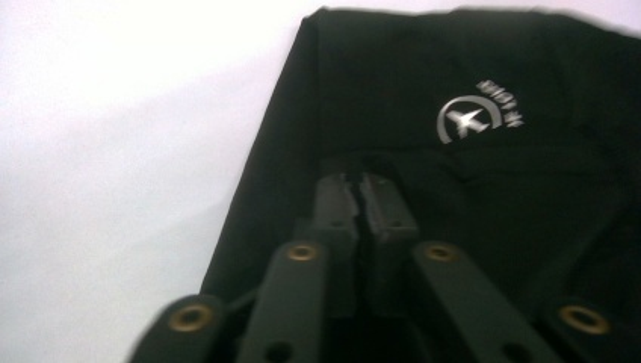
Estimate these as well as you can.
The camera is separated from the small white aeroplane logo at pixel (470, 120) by 6.3 inches.
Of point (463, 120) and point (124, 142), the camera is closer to point (124, 142).
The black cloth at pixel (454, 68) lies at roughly 6.8 inches from the camera.
